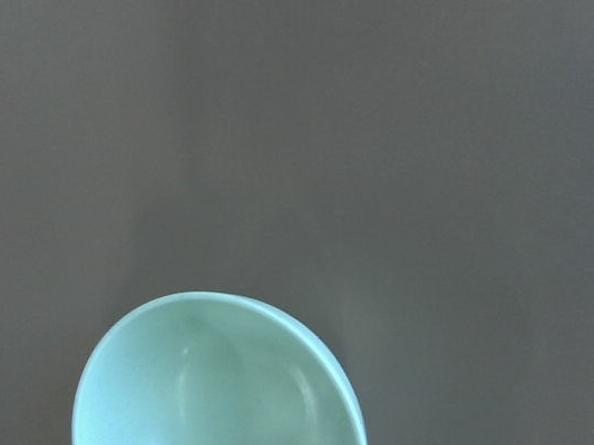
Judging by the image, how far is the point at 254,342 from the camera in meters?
0.234

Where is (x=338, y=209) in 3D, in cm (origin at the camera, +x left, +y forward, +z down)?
(-1.9, 24.2, -0.6)

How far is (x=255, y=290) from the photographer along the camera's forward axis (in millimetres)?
255

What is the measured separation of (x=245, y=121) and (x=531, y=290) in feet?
0.494

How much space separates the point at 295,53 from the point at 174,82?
6.6cm

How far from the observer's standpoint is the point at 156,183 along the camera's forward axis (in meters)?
0.270

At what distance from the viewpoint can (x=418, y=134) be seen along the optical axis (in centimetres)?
23.0

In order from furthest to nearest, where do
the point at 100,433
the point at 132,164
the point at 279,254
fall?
the point at 132,164 → the point at 279,254 → the point at 100,433

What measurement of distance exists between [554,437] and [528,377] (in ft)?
0.086

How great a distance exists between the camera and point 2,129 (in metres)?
0.300

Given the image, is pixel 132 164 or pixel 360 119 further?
pixel 132 164

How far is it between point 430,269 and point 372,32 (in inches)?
4.34

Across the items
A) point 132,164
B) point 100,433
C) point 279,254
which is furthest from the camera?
point 132,164

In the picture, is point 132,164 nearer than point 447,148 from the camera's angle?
No

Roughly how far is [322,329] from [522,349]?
8.7cm

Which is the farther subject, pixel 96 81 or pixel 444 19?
pixel 96 81

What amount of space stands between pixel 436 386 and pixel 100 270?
184mm

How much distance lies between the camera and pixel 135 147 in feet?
0.896

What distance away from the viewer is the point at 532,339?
0.220m

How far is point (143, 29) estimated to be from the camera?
0.884 feet

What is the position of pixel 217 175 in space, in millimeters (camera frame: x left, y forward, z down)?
(40, 259, -24)

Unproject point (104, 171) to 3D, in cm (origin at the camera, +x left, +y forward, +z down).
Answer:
(10.6, 28.0, -2.8)

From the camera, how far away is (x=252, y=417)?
0.241 metres
